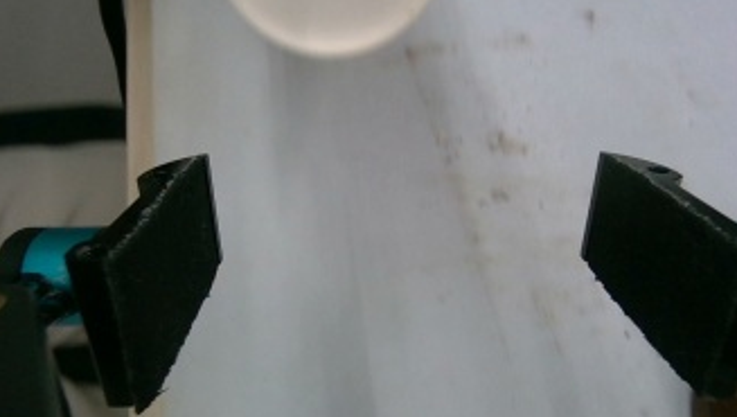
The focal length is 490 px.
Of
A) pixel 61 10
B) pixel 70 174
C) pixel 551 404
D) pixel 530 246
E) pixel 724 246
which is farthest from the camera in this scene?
pixel 61 10

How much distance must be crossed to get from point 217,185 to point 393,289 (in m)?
0.097

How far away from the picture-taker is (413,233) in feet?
0.754

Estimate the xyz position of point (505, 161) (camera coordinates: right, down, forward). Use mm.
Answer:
(70, -24, 251)

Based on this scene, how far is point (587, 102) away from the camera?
272 mm

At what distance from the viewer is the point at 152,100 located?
0.252 meters

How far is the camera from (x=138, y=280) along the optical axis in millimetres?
74

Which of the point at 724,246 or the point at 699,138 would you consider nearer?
the point at 724,246

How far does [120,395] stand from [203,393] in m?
0.133

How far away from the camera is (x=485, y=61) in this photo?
27.9 centimetres

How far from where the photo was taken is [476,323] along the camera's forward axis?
214 millimetres

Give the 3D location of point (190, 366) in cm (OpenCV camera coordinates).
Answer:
(-7.2, 6.4, 19.7)

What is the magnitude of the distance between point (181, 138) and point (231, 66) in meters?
0.051

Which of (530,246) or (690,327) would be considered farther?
(530,246)

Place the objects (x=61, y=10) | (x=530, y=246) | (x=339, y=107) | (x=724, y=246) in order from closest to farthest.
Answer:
(x=724, y=246) < (x=530, y=246) < (x=339, y=107) < (x=61, y=10)

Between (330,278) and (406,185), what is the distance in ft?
0.196

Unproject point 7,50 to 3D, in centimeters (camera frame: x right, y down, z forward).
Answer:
(-73.9, -32.3, 98.6)

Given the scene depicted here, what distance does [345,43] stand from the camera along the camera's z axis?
11.4 cm

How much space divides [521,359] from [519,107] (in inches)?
5.27

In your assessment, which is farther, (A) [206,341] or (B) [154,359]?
(A) [206,341]

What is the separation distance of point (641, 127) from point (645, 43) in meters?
0.064

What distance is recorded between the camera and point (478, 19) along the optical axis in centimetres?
29.4

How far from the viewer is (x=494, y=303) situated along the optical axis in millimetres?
218
